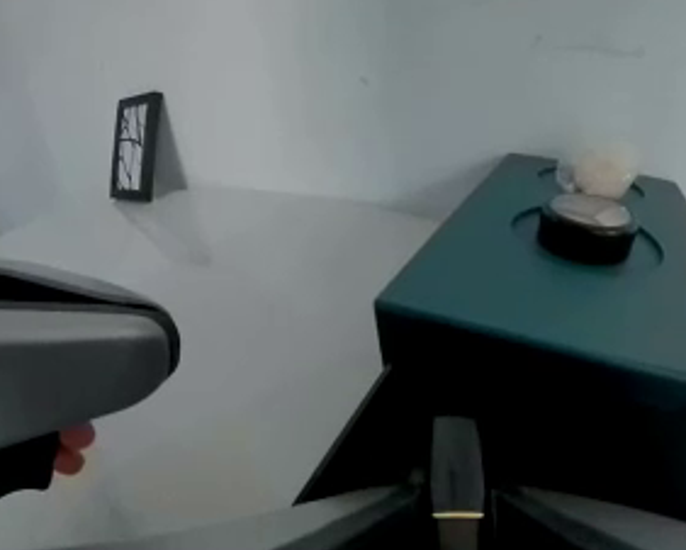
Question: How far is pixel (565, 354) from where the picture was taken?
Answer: Pixel (565, 354) sits about 0.098 metres away.

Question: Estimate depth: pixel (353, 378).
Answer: Close to 0.198 metres.

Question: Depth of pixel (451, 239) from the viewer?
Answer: I'd estimate 0.168 metres.

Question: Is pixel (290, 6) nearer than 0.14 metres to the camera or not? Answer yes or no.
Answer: no

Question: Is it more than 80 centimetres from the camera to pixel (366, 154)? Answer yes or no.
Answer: no

